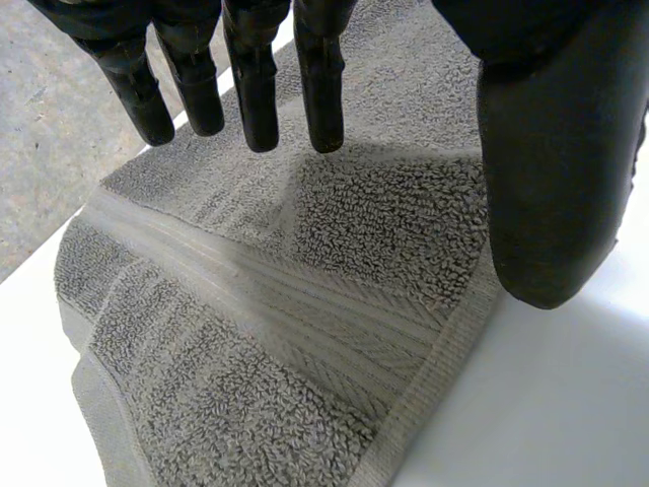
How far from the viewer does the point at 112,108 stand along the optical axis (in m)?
0.610

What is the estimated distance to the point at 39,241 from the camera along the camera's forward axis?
60.2 cm

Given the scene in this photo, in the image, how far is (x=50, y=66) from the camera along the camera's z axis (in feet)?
1.827

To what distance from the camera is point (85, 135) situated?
0.600m

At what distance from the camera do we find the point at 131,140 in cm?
63.6

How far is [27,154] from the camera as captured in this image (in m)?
0.568

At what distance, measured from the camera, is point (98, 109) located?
23.66 inches

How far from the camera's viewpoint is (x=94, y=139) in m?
0.608
